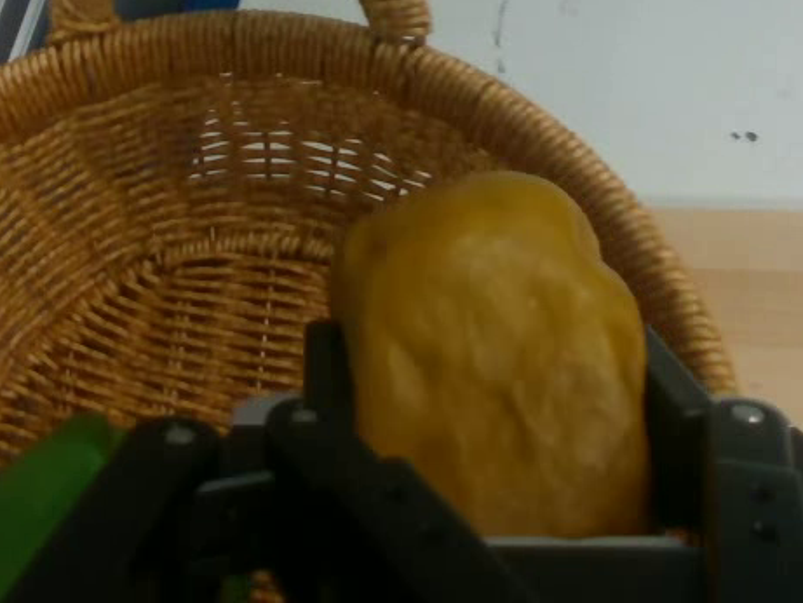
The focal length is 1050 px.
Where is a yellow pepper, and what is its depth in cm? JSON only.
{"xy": [499, 352], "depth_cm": 14.7}
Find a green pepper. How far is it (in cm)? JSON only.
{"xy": [9, 525], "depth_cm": 24.7}
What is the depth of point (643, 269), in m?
0.25
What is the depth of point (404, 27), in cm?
27.7
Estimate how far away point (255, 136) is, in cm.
32.9
